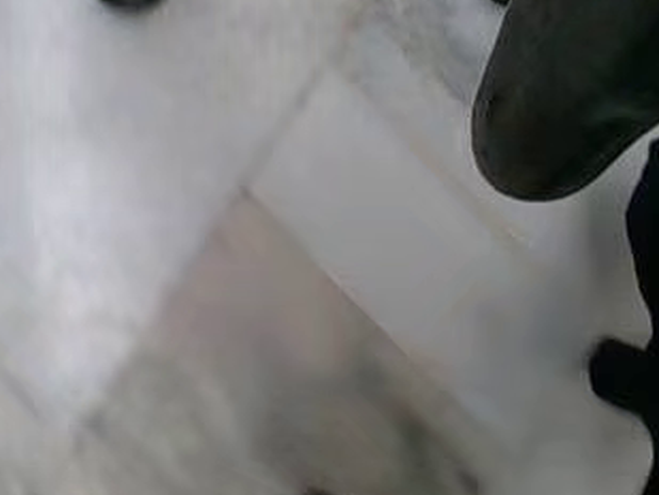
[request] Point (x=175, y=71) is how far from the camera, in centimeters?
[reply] Estimated at 60.8 cm.
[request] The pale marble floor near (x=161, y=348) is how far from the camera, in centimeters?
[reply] Estimated at 63.2 cm.
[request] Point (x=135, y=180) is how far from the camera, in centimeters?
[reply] Estimated at 61.1 cm.
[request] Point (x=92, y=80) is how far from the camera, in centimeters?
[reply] Estimated at 59.4 cm.
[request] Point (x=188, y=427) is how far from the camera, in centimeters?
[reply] Estimated at 64.4 cm.
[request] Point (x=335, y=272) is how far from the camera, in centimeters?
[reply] Estimated at 65.8 cm.
